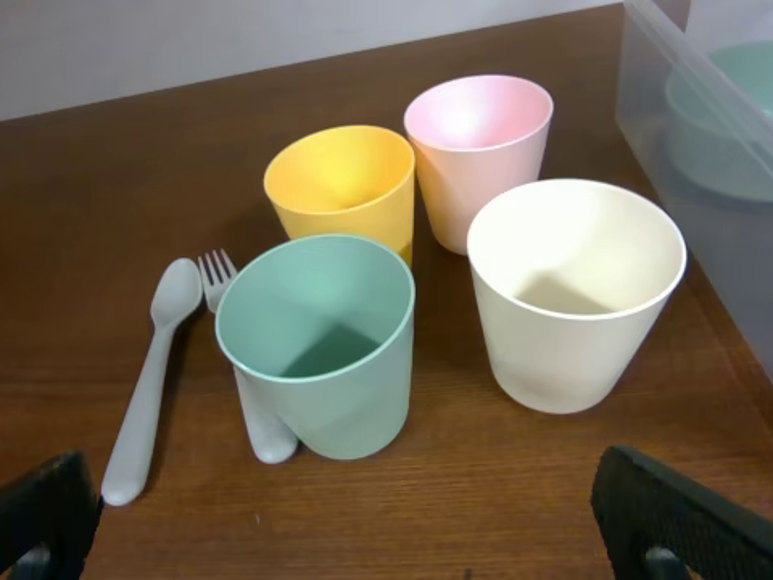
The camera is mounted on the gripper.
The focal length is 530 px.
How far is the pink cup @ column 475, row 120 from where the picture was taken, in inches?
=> 12.2 inches
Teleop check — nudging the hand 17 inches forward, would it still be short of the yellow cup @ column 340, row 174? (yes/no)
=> no
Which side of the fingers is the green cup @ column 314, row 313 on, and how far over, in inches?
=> left: 0.7 inches
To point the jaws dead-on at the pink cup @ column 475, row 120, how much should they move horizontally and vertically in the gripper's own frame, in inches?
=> right: 2.9 inches, up: 1.1 inches
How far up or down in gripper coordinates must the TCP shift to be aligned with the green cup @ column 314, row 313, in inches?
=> down: 1.9 inches
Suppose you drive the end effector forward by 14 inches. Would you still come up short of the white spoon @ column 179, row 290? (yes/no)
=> no
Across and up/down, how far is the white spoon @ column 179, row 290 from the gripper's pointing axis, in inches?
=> left: 4.3 inches, down: 2.9 inches
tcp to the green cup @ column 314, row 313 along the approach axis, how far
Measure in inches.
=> 5.9 inches
